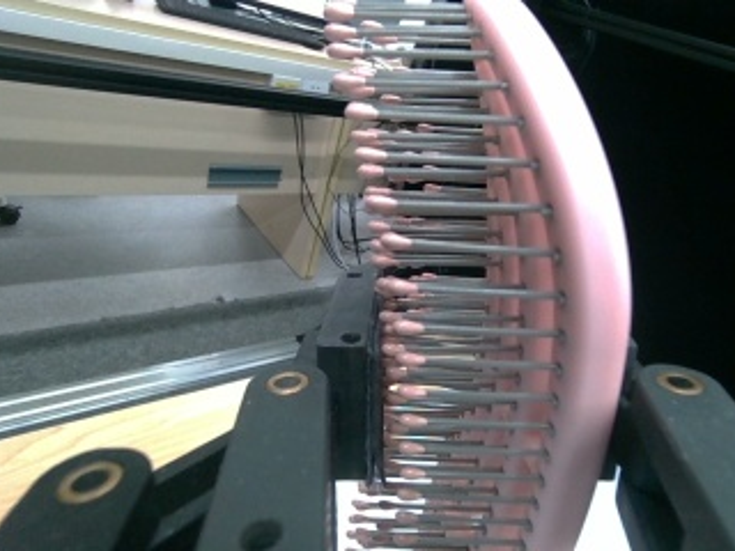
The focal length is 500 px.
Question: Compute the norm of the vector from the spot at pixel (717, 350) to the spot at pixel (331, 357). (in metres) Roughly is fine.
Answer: Roughly 1.21 metres

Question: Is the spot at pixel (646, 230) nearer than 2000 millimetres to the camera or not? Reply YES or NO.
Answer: YES

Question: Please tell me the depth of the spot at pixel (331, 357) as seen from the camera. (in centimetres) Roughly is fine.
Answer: Roughly 8 centimetres

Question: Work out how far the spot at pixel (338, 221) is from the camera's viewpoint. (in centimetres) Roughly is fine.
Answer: Roughly 183 centimetres

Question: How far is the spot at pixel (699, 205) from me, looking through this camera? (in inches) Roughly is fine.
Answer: Roughly 40 inches

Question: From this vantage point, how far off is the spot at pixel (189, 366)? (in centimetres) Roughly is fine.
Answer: Roughly 131 centimetres

